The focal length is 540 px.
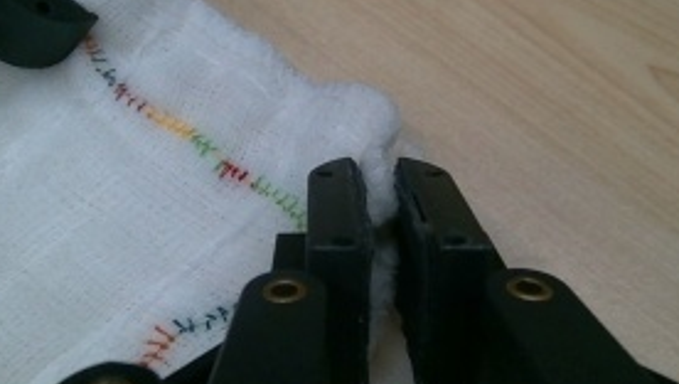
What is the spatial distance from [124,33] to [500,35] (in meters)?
0.093

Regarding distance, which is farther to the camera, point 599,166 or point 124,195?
point 599,166

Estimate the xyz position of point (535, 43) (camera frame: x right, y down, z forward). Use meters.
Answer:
(0.051, -0.039, 0.139)

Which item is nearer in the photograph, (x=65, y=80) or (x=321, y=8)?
(x=65, y=80)

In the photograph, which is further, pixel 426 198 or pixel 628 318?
pixel 628 318

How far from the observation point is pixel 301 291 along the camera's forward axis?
6.7cm

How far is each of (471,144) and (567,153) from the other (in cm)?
2.3

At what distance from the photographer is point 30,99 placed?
108 millimetres

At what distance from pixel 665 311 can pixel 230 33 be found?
111 mm

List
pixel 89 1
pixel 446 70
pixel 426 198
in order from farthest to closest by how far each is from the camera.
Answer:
1. pixel 446 70
2. pixel 89 1
3. pixel 426 198

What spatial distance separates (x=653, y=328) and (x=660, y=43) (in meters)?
0.075

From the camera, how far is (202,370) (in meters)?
0.064

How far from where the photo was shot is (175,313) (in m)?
0.089

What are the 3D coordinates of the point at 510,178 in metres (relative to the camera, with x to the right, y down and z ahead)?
(0.040, -0.003, 0.125)

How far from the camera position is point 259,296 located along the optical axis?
66 mm

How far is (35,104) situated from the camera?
0.352 ft

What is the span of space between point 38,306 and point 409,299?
0.204ft

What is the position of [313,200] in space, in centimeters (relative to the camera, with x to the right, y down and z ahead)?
(-0.4, 0.1, 8.4)

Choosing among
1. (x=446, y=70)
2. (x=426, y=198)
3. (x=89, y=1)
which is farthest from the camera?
(x=446, y=70)

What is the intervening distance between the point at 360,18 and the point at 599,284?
87 millimetres

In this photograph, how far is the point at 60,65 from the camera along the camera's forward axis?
111 millimetres

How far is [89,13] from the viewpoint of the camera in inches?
4.03

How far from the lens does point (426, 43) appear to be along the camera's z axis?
0.139m
